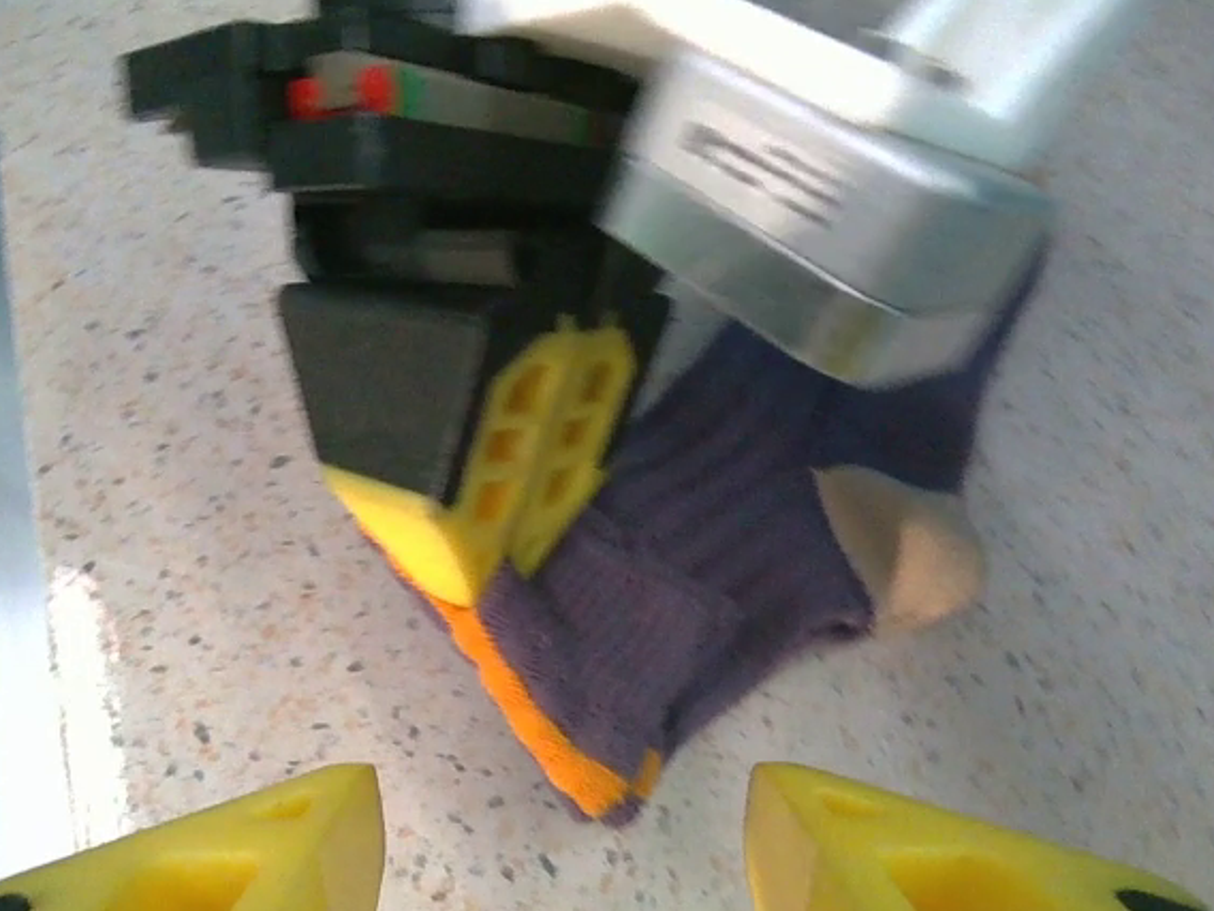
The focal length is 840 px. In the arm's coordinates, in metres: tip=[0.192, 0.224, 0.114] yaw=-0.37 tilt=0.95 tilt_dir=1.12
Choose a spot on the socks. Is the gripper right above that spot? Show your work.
Socks: pixel (721, 574)
Going straight down, the gripper lands at: (514, 874)
Offset right in the image ~ 0.049 m
Offset up in the image ~ 0.066 m
Image right, in the arm's axes = (cos(yaw), sin(yaw)) = (cos(-0.37), sin(-0.37)) = (0.932, -0.362)
Image up, in the arm's axes = (-sin(yaw), cos(yaw)) = (0.362, 0.932)
Move = offset right * image right + offset up * image up = 0.049 * (0.932, -0.362) + 0.066 * (0.362, 0.932) = (0.070, 0.044) m
Goal = tip + move = (0.192, 0.224) + (0.070, 0.044) = (0.262, 0.268) m
Length of the move = sqrt(0.070**2 + 0.044**2) = 0.083 m
Lined up (within 0.02 m)? 0.083 >= 0.02, so no
